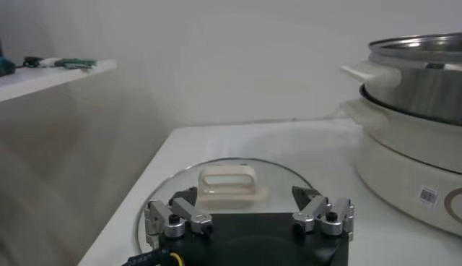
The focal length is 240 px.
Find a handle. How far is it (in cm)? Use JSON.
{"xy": [379, 76], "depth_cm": 28.9}
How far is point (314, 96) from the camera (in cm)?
65.3
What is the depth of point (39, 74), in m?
0.402
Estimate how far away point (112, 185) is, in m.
0.804
